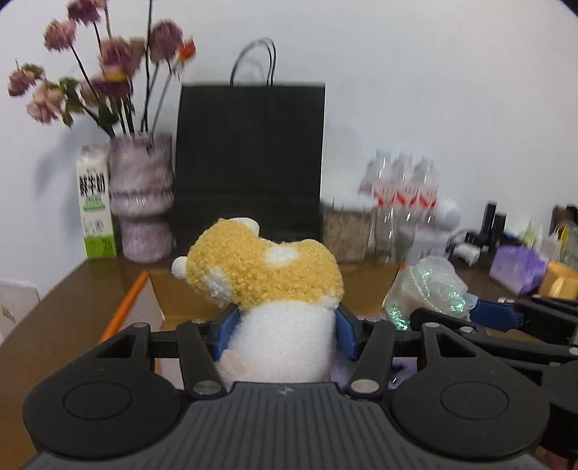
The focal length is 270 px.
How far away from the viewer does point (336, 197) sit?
approx. 0.494 metres
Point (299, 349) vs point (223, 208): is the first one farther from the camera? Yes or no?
no
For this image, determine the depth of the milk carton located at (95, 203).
approx. 0.434 metres
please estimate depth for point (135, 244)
approx. 0.457 metres
